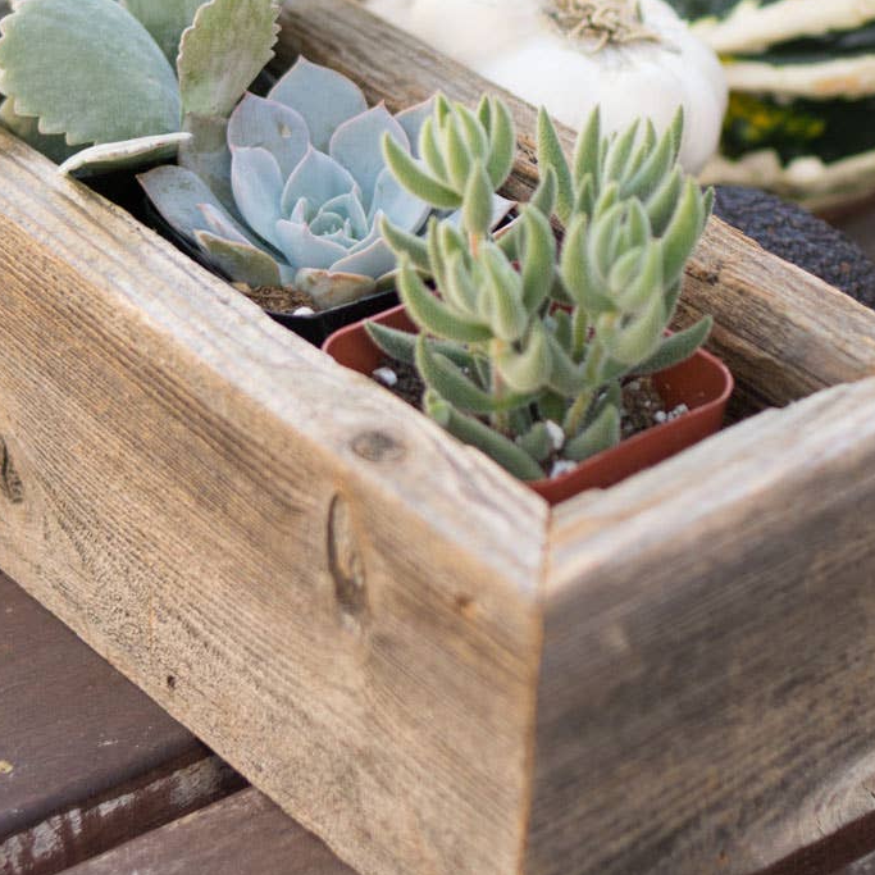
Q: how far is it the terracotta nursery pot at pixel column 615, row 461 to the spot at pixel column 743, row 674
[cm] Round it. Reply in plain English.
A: Approximately 5 cm.
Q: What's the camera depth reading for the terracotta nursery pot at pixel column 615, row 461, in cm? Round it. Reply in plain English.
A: About 69 cm from the camera.
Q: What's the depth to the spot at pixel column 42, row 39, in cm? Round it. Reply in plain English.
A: Maybe 74 cm.
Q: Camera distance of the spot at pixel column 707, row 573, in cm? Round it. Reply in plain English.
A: Roughly 66 cm from the viewpoint.
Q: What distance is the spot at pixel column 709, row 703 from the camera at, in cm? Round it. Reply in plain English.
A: Around 68 cm.
